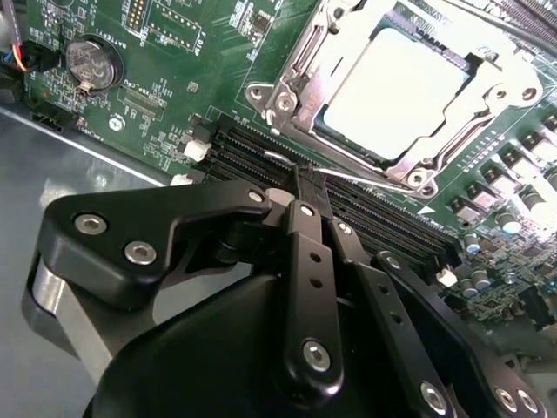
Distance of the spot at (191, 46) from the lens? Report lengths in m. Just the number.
0.139
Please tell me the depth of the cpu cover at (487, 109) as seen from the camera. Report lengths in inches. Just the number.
5.4
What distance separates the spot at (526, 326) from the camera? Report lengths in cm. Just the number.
20.8
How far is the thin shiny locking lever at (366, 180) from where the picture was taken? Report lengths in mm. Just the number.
166
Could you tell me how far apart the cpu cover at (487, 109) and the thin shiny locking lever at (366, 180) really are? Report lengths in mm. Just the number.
57
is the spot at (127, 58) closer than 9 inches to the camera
yes
